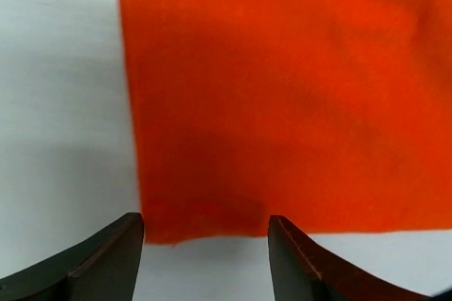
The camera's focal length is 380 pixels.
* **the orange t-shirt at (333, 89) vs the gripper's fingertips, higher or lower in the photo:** Higher.
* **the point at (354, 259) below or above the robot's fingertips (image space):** Below.
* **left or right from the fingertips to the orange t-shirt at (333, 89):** Right.
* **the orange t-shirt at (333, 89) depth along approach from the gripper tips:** 3 centimetres.
